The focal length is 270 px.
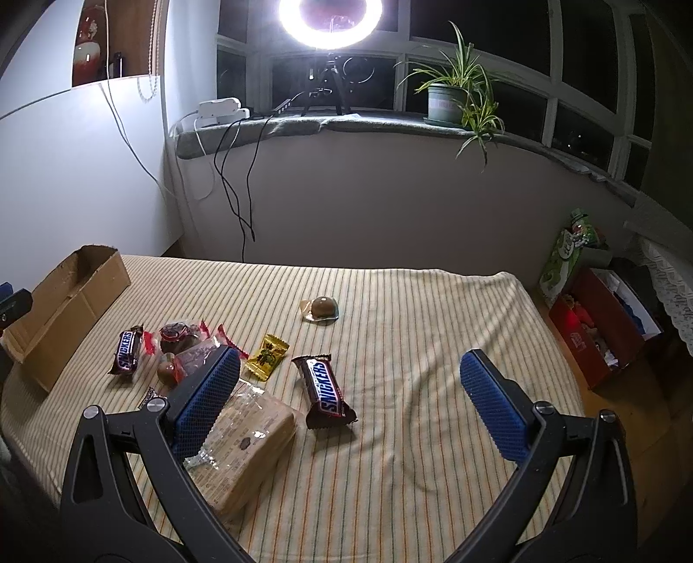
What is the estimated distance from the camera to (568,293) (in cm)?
63.7

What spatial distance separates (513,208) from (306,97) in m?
0.630

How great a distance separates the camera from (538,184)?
0.565 meters

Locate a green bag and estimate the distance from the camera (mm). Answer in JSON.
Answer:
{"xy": [564, 263], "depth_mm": 626}

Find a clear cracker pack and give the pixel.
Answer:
(250, 438)

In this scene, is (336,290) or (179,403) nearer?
(179,403)

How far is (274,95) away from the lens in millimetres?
1124

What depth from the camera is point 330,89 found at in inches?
22.77

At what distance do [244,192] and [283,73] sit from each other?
35.84 inches

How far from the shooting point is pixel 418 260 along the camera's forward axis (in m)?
0.717

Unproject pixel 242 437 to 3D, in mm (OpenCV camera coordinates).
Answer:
(-73, 115, 148)

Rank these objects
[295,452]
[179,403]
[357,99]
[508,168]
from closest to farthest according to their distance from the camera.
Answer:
[179,403] < [295,452] < [508,168] < [357,99]

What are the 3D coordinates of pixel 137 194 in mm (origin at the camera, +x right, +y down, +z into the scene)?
(-540, -198, 501)

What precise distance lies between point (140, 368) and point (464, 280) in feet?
1.417

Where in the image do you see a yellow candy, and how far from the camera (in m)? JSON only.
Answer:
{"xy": [266, 357], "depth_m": 0.248}

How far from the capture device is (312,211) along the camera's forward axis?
65.7 cm

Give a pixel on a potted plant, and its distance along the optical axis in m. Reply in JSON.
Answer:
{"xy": [451, 99], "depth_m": 0.513}

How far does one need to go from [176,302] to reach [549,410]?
393 mm

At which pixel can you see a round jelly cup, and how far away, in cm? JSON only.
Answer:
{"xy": [323, 309], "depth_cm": 29.6}

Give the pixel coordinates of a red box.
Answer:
[602, 328]

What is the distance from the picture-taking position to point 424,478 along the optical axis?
15.2cm

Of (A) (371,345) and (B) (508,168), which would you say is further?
(B) (508,168)

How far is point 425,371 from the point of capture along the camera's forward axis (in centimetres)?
23.6
